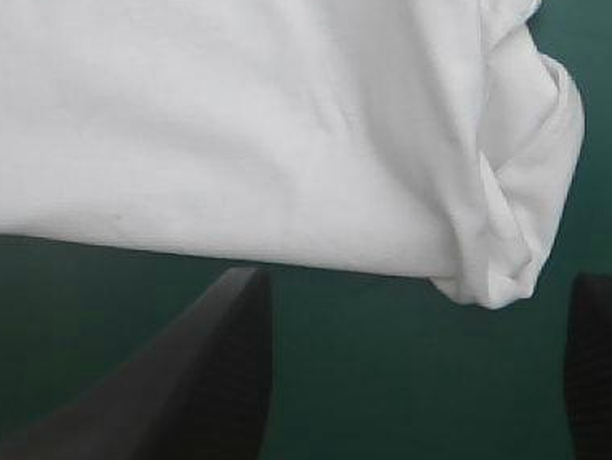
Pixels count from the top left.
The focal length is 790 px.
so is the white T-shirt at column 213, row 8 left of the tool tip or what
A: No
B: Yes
B
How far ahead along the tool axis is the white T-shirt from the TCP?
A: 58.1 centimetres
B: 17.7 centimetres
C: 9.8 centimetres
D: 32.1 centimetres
B
